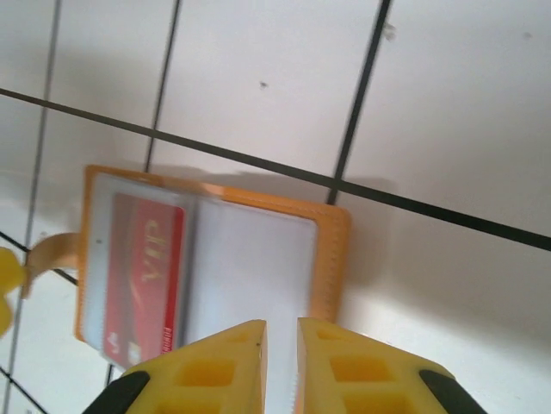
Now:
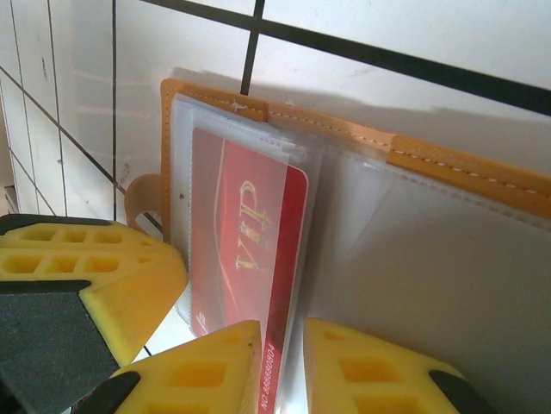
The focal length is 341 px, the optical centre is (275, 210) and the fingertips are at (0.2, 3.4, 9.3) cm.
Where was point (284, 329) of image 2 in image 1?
[174, 311]
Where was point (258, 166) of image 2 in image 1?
[158, 210]
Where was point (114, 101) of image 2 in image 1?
[33, 190]
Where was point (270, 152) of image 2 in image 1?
[165, 200]
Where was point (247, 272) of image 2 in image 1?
[151, 281]
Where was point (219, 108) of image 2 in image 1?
[131, 179]
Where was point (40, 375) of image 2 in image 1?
out of view
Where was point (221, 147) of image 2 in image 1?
[133, 202]
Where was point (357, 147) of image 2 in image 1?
[208, 194]
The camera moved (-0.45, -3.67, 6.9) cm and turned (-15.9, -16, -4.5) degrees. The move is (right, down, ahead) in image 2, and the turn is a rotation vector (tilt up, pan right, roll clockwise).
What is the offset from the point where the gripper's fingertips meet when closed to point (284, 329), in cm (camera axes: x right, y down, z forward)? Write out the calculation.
Match in image 1: (174, 311)
Lens distortion: small
Corrected for the turn = (174, 311) rotated by (15.9, 16, 4.5) degrees = (271, 207)
Disparity in y = 207 - 329 = -122 px
Pixels from centre = 207 - 210 = -3 px
Depth = (focal length * move down - pixels from centre * move ahead) / disparity = (341 * (-3.67) - (-3) * 6.9) / (-122) = (-1251.47 - (-20.7)) / (-122) = -1230.77 / (-122) = 10.1 cm
Right of the camera = (x - centre x) * depth / focal length = (284 - 275) * 10.1 / 341 = 0.3 cm
Down from the camera = (y - centre y) * depth / focal length = (329 - 210) * 10.1 / 341 = 3.5 cm
Offset = (right, down, depth) - fingertips = (0.3, 3.5, 10.1) - (0.2, 3.4, 9.3) = (0.1, 0.1, 0.8) cm
Would closing now pinch that exact spot? maybe
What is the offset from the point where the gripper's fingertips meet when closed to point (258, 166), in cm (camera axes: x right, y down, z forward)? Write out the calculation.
Match in image 1: (158, 210)
Lens distortion: small
Corrected for the turn = (158, 210) rotated by (15.9, 16, 4.5) degrees = (259, 109)
Disparity in y = 109 - 166 = -57 px
Pixels from centre = 109 - 210 = -101 px
Depth = (focal length * move down - pixels from centre * move ahead) / disparity = (341 * (-3.67) - (-101) * 6.9) / (-57) = (-1251.47 - (-696.9)) / (-57) = -554.57 / (-57) = 9.7 cm
Right of the camera = (x - centre x) * depth / focal length = (258 - 275) * 9.7 / 341 = -0.5 cm
Down from the camera = (y - centre y) * depth / focal length = (166 - 210) * 9.7 / 341 = -1.3 cm
Offset = (right, down, depth) - fingertips = (-0.5, -1.3, 9.7) - (0.2, 3.4, 9.3) = (-0.7, -4.7, 0.4) cm
Would closing now pinch that exact spot? no
